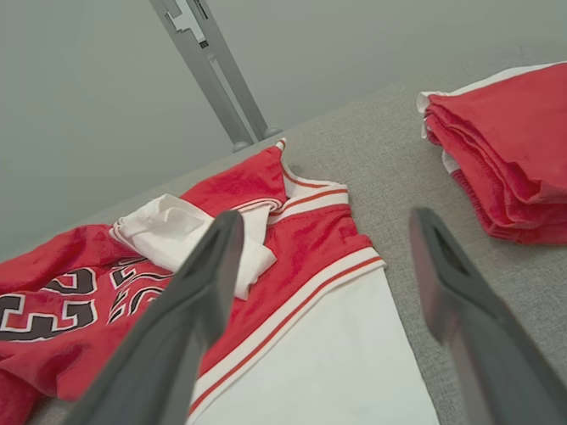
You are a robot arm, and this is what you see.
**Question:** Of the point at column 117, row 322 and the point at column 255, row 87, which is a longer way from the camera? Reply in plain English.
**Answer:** Between the point at column 255, row 87 and the point at column 117, row 322, the one that lies farther from the camera is the point at column 255, row 87.

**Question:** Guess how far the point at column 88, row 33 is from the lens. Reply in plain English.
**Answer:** The point at column 88, row 33 lies at roughly 68.8 centimeters from the camera.

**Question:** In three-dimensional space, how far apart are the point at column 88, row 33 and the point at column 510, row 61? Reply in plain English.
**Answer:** Between the point at column 88, row 33 and the point at column 510, row 61, the distance is 63.7 centimeters.

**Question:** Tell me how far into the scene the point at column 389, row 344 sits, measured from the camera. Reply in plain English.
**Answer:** The depth of the point at column 389, row 344 is 23.0 centimeters.

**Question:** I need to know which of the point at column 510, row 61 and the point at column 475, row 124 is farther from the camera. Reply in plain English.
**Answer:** Between the point at column 510, row 61 and the point at column 475, row 124, the one lying at greater depth is the point at column 510, row 61.

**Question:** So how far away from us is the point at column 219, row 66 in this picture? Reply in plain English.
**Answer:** The camera is separated from the point at column 219, row 66 by 74.9 centimeters.

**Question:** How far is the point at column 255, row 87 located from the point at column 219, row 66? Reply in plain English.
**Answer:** distance from the point at column 255, row 87 to the point at column 219, row 66 is roughly 7.5 centimeters

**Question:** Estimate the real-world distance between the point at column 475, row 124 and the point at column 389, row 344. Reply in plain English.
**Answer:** The straight-line distance between the point at column 475, row 124 and the point at column 389, row 344 is 14.6 centimeters.

